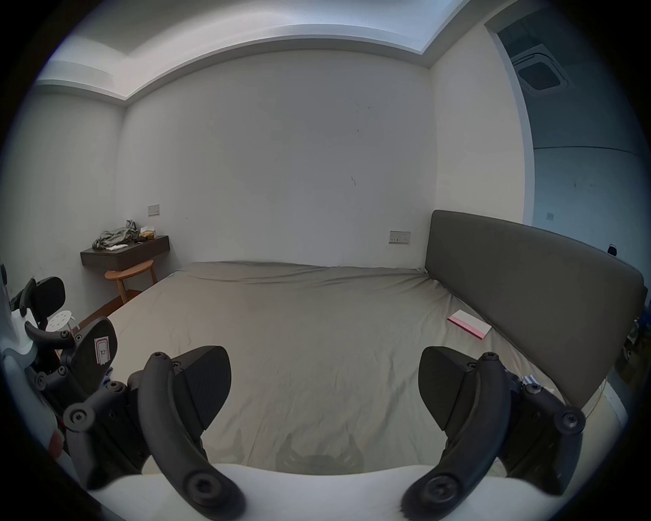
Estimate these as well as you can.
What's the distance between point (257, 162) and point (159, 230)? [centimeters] About 114.2 centimeters.
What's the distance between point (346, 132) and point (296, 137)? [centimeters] About 36.3 centimeters.
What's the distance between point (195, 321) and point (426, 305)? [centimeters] About 114.8 centimeters.
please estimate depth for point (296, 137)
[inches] About 47.1 inches.
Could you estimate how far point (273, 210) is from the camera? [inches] About 53.3 inches.
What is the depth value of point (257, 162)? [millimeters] About 1242 millimeters.
